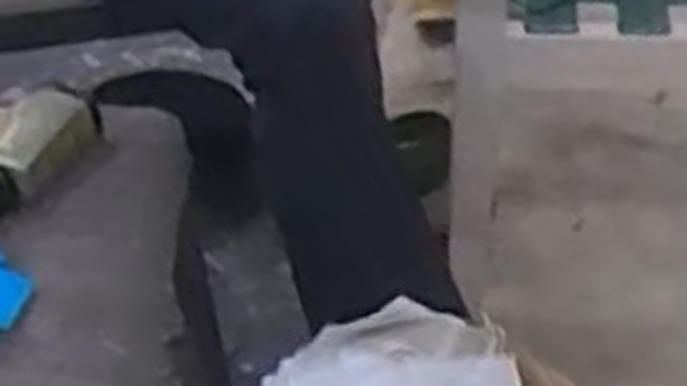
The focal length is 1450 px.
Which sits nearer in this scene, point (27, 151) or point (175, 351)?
point (27, 151)

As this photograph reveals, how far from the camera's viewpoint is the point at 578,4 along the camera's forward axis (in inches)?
49.67

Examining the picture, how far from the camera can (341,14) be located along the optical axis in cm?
116.2

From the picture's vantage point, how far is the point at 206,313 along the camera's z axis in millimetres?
1678

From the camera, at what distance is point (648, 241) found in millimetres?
1686

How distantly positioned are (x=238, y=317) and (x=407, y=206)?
254 mm

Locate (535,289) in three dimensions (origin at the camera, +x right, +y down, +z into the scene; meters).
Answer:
(0.218, 0.109, 1.635)

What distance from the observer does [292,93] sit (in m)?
1.281

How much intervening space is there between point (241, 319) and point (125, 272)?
0.618 m

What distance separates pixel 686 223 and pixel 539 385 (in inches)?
21.31

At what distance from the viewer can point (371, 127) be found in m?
1.357

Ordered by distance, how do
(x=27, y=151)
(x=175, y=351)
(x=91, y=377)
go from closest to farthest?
(x=91, y=377) < (x=27, y=151) < (x=175, y=351)

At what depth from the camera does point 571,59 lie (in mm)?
1292

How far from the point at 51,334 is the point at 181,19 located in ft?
1.330

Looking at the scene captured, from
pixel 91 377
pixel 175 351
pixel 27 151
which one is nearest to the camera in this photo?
pixel 91 377

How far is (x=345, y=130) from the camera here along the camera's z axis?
1355 mm

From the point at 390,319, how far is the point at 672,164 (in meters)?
0.640

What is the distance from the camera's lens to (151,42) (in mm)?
1932

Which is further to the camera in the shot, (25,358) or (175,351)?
(175,351)

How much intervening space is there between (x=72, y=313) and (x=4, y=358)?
0.061m

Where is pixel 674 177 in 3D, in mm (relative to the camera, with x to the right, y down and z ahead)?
(396, -18, 1712)

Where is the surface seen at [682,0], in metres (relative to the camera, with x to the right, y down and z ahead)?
(0.308, -0.175, 1.299)
